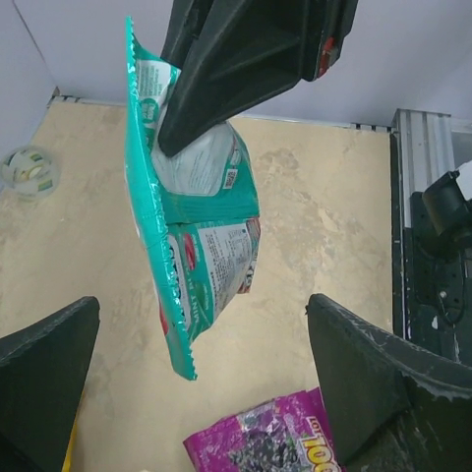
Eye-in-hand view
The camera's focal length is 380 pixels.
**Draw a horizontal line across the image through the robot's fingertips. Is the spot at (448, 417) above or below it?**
below

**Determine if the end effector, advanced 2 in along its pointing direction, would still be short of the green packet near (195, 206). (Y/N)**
Y

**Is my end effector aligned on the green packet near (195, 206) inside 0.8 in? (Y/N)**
Y

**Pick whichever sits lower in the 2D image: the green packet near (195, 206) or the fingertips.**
the fingertips

